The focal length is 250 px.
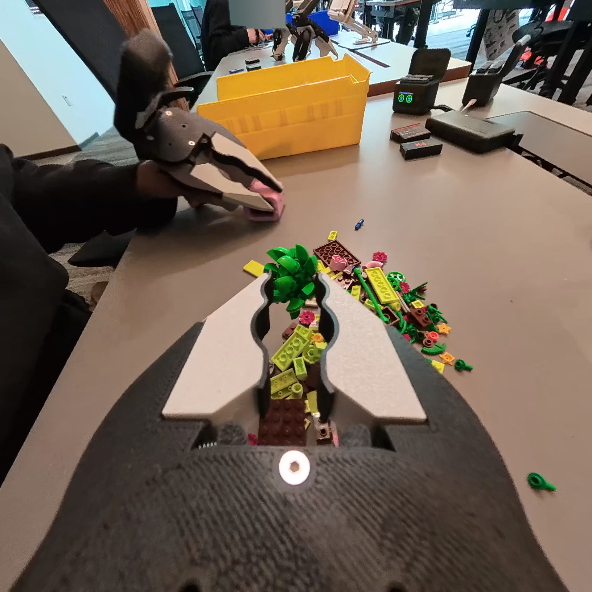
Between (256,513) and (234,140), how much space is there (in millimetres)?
358

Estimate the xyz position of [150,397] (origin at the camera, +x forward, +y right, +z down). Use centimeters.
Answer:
(6.7, -4.0, 2.7)

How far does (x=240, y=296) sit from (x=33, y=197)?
1.257ft

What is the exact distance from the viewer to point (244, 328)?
0.091m

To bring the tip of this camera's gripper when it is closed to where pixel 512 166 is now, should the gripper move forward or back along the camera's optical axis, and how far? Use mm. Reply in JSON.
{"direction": "forward", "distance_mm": 194}

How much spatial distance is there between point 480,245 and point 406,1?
14.090 ft

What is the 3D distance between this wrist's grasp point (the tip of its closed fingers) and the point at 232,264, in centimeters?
16.4

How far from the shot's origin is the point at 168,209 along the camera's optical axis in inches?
14.43

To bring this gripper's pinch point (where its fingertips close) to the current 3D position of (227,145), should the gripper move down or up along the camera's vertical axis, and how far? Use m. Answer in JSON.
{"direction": "up", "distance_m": 0.168}

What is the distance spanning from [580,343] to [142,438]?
0.911 ft

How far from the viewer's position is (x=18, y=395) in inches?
7.80

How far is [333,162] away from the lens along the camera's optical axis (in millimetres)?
429

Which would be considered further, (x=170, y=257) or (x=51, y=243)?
(x=51, y=243)

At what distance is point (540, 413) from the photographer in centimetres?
16.1

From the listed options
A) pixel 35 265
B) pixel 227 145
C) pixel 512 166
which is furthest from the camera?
pixel 512 166

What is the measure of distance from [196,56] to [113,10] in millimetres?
1180

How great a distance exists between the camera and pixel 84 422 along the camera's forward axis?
0.651 ft

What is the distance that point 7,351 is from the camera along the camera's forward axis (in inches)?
7.79

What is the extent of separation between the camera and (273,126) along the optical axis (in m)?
0.428

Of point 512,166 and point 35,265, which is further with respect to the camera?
point 512,166

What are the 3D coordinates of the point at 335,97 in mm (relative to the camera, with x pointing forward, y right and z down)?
(399, 64, -318)

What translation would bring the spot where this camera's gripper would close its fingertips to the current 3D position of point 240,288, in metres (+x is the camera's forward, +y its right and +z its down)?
(0.117, -0.060, 0.006)

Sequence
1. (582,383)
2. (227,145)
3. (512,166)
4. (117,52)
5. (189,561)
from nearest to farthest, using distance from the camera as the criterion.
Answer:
(189,561)
(582,383)
(227,145)
(512,166)
(117,52)

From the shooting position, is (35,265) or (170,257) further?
(170,257)

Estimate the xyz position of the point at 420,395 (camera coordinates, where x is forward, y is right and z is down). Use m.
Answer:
(0.068, 0.034, 0.027)

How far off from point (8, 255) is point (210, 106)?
34.1 cm

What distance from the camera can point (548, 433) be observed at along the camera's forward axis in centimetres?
15.4
